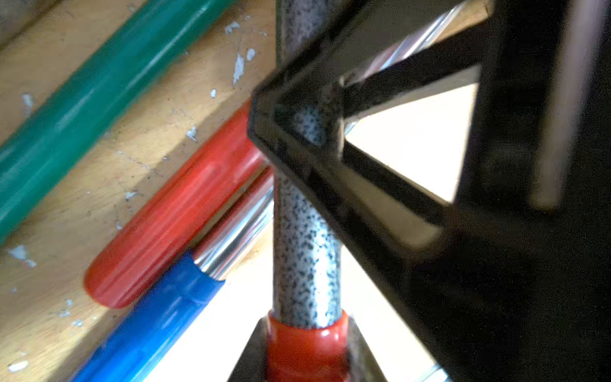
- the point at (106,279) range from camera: 11.0 centimeters
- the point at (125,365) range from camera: 11.5 centimeters
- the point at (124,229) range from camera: 11.4 centimeters
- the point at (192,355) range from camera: 14.6 centimeters
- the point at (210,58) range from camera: 13.0 centimeters
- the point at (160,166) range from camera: 13.0 centimeters
